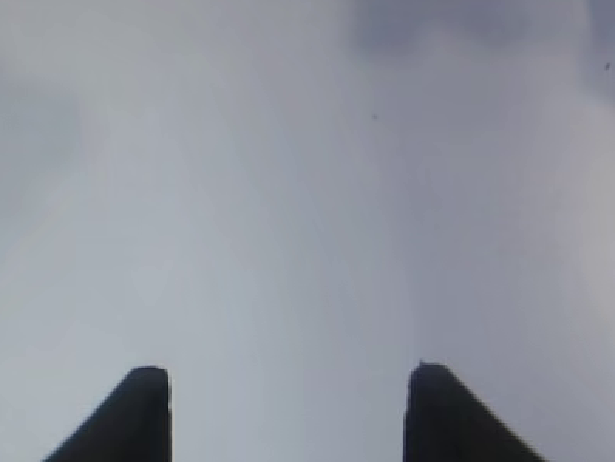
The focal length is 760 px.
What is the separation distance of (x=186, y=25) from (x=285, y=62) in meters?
0.038

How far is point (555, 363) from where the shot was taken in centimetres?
29.6

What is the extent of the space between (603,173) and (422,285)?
0.254ft

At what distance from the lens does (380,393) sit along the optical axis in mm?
295

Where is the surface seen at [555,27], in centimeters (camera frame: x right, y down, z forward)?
(8.9, -7.3, 27.7)

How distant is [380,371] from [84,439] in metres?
0.209

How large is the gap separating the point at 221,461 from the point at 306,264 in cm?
8.4

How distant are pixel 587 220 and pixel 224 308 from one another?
0.457 ft

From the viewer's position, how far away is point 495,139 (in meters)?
0.282

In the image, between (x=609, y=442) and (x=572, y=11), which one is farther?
(x=609, y=442)

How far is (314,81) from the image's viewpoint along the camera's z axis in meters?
0.274

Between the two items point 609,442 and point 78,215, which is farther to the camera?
point 609,442

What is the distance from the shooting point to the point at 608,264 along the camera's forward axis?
292 mm

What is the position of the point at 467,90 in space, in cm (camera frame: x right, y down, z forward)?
(5.8, -5.1, 27.8)

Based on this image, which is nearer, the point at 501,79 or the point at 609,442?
the point at 501,79

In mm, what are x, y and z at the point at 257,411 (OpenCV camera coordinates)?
(-19, 69, 293)

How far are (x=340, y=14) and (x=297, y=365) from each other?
131 millimetres

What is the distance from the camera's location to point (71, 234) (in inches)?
10.93

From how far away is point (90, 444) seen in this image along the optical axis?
92 mm

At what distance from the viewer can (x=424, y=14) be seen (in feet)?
0.896

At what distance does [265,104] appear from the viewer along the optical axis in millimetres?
275
